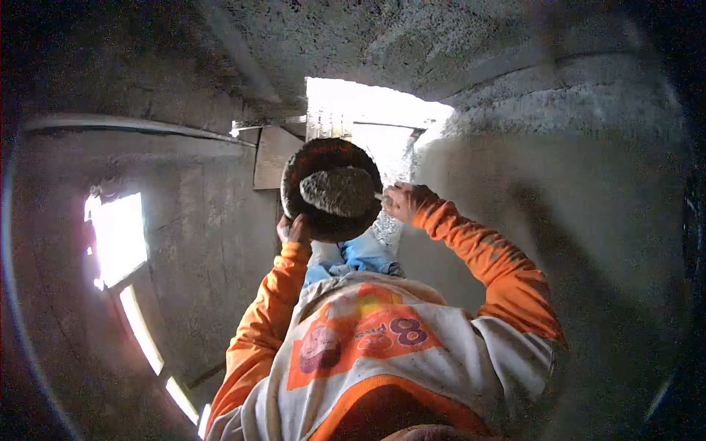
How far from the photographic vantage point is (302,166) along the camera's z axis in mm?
486

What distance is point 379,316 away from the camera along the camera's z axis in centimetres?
29.2

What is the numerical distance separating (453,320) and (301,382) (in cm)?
19.2

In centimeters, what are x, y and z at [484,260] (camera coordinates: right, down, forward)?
(22.4, 6.0, 34.7)

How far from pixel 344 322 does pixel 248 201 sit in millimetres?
1450

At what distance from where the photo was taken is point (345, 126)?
1.143 meters

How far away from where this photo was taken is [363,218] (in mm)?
492

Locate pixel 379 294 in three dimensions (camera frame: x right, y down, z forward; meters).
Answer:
(0.038, 0.113, 0.365)

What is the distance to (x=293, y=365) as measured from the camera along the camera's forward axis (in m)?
0.222

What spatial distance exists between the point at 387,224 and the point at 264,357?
5.322ft

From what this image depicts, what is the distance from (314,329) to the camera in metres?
0.279

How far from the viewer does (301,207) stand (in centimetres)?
48.9

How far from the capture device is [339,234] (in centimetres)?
49.9

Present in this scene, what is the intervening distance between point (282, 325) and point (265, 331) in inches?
1.58

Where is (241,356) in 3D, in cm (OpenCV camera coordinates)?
(-17.5, 19.9, 27.0)

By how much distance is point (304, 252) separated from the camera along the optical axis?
44.6cm

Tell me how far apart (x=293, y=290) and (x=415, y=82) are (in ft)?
2.614
